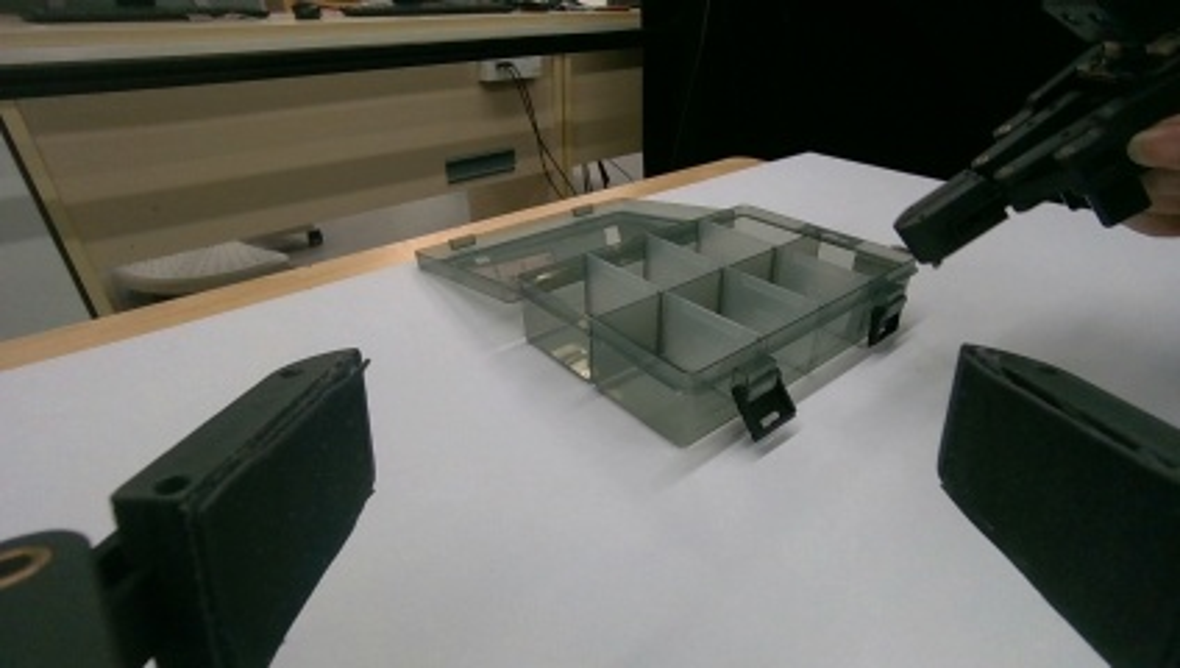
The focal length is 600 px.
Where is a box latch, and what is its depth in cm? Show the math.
Position in the image: (763, 402)
Endpoints: (747, 364), (775, 428)
Apparent span = sqrt((775 - 747)**2 + (428 - 364)**2) = 70 px
Real span ~ 3.2 cm
Depth = focal length * real span / apparent span = 600 * 3.2 / 70 = 27.4 cm
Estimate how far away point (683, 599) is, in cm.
19.9
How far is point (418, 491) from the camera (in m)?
0.245
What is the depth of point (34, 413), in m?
0.290
